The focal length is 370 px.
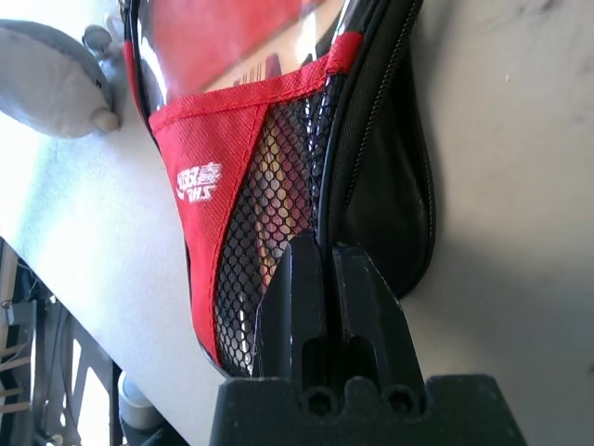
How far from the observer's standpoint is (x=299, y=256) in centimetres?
10.7

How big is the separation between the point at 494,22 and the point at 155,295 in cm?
23.7

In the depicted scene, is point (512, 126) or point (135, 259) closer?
point (512, 126)

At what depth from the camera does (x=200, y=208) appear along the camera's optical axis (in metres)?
0.157

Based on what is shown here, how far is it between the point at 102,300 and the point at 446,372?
0.273 meters

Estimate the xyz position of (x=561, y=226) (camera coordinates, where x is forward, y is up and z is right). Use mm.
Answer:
(109, -1, 81)

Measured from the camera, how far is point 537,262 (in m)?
0.112

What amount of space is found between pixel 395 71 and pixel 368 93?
1.5 cm

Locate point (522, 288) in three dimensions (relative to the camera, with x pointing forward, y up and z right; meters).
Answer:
(0.114, -0.020, 0.073)

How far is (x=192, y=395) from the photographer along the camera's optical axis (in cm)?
22.1

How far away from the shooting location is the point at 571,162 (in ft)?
0.353

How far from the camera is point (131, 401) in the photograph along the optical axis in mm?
436

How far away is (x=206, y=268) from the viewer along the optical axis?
0.156 metres

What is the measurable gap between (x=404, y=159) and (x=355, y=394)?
0.083 meters

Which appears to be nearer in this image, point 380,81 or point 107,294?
point 380,81

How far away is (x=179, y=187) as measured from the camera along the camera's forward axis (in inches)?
6.54

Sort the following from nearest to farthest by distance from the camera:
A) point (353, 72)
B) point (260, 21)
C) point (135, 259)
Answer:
point (353, 72) → point (260, 21) → point (135, 259)
